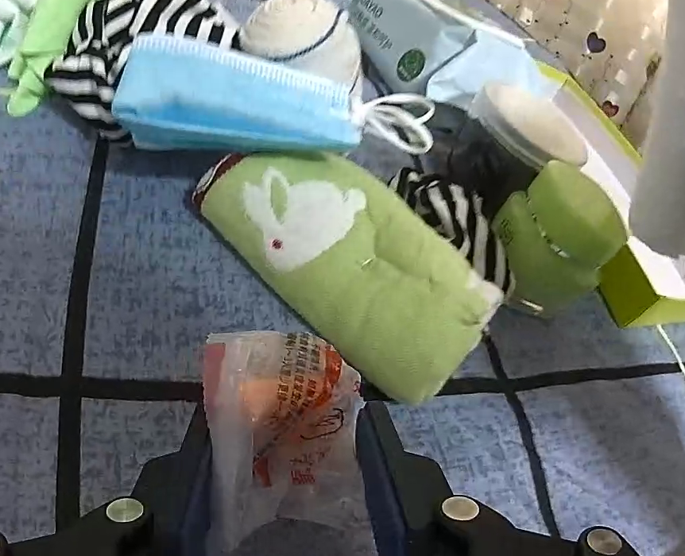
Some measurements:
(1) Point column 605, row 237 or point column 481, row 487, farther from camera?
Solution: point column 605, row 237
(2) Depth to point column 405, row 514, please. [millimetres] Roughly is fine.
Solution: around 76 mm
(3) How much deeper does point column 354, row 98 sit in the image than point column 336, row 430 (millimetres)? Roughly is fine.
Solution: around 49 mm
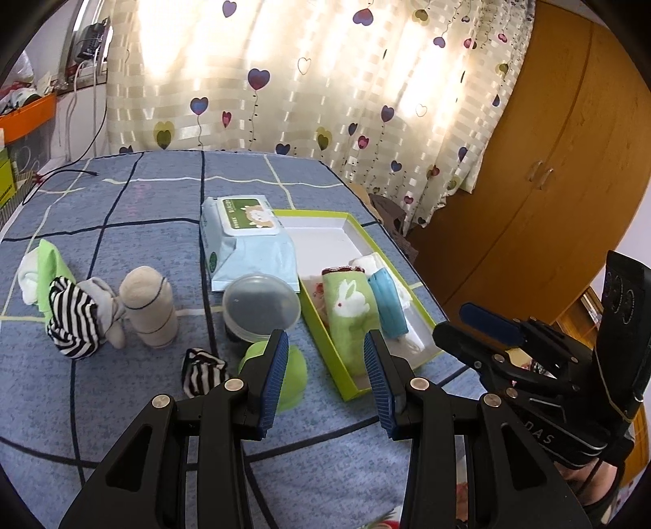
(4) The green box @ column 423, row 321 or point column 276, row 464, farther from camera?
Solution: the green box @ column 423, row 321
(5) Depth to point column 366, row 481, please. [millimetres] Roughly is fine.
Solution: around 149 mm
(6) How much deeper does point column 510, row 165 sit in the image than point column 335, row 331 (millimetres)? Roughly is fine.
Solution: around 413 mm
